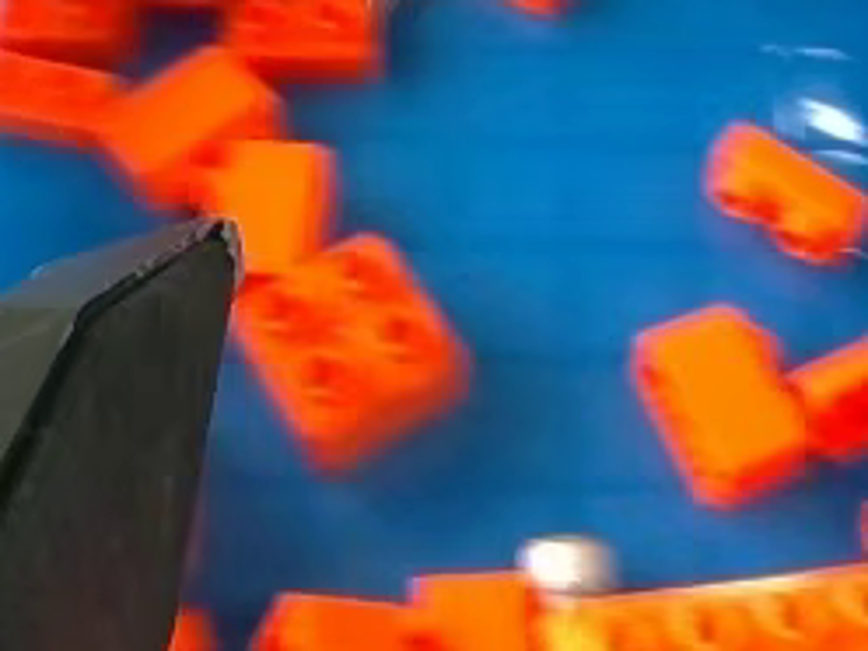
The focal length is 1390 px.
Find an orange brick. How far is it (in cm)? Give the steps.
Pixel: (358, 362)
Opposite edges: (302, 263), (404, 434)
Size in the image = sqrt((404 - 302)**2 + (434 - 263)**2) = 199 px
Real size ~ 3.4 cm
Distance from the camera = focal length * real size / size in the image = 1390 * 3.4 / 199 = 23.7 cm
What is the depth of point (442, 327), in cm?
25.0
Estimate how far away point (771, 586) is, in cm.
21.1
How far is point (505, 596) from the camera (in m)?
0.207
